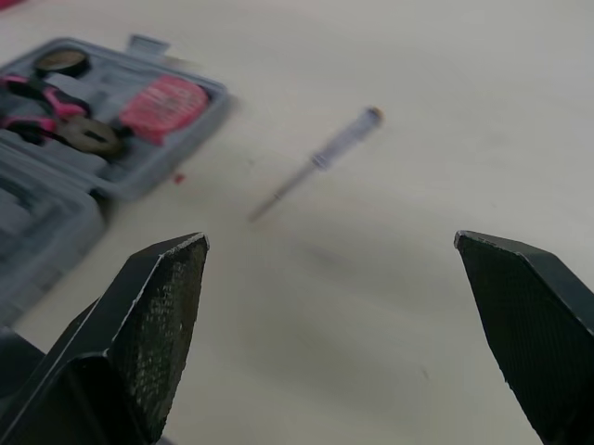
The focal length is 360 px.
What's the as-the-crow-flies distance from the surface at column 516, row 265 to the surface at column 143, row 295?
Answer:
The straight-line distance between the surface at column 516, row 265 and the surface at column 143, row 295 is 7.2 centimetres.
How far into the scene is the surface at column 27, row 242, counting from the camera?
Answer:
Along the camera's viewing axis, the surface at column 27, row 242 is 21.2 centimetres out.
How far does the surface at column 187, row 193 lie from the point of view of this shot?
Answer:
Relative to the camera, the surface at column 187, row 193 sits at a depth of 24.3 centimetres.
